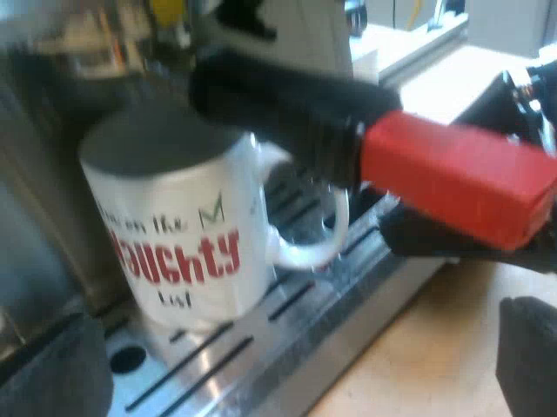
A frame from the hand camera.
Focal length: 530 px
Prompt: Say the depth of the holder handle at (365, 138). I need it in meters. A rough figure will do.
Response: Approximately 0.14 meters

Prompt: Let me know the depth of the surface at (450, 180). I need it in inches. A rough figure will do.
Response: Approximately 5 inches

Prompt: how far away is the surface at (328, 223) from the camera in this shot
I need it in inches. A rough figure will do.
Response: Approximately 13 inches

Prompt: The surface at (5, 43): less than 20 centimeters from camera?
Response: Yes

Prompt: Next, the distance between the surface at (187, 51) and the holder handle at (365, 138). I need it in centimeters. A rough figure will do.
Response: Approximately 9 centimeters

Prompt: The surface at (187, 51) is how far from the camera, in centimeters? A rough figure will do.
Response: Approximately 19 centimeters

